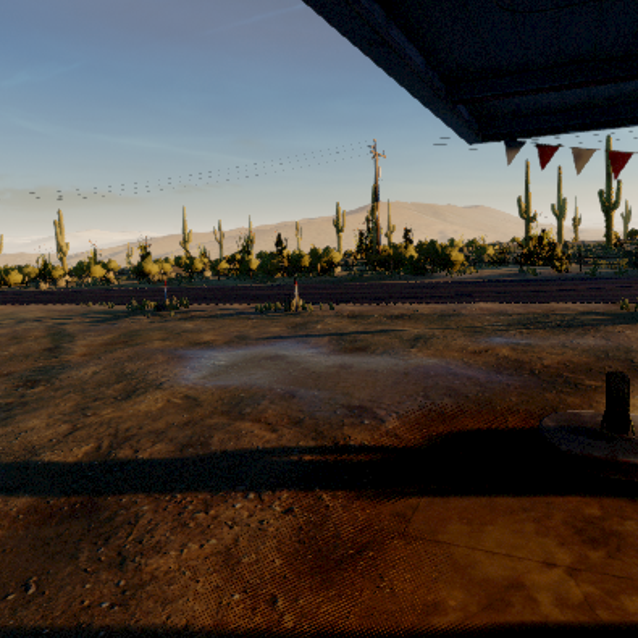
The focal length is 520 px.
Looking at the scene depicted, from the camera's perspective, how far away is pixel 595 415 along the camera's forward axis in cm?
636

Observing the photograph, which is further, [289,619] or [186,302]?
[186,302]

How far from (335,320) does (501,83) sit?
10495mm

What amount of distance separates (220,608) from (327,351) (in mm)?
8115

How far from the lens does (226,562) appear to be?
4.31m

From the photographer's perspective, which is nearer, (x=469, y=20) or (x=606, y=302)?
(x=469, y=20)

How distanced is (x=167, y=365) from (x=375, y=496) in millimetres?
7402

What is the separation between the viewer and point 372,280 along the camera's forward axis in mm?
29701

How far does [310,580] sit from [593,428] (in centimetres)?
382

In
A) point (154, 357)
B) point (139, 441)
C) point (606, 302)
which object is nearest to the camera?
point (139, 441)

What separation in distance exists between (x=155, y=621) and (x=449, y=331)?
10178mm

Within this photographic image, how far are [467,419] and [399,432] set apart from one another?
1055mm

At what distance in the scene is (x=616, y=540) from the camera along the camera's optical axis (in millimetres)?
4194

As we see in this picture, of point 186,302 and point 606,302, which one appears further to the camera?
point 186,302

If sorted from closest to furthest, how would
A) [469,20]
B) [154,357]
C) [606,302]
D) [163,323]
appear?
1. [469,20]
2. [154,357]
3. [606,302]
4. [163,323]

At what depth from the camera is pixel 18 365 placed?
12.8 metres

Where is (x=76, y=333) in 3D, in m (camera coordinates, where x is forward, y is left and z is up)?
(17.07, 7.68, -0.40)

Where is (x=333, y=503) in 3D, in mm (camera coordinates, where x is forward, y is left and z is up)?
(5151, -157, -1761)

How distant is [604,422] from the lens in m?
5.66

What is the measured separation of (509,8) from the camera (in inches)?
153

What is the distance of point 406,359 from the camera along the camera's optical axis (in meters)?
10.5

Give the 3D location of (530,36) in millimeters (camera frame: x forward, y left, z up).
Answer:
(4466, -1953, 2605)

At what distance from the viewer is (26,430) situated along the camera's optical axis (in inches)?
307
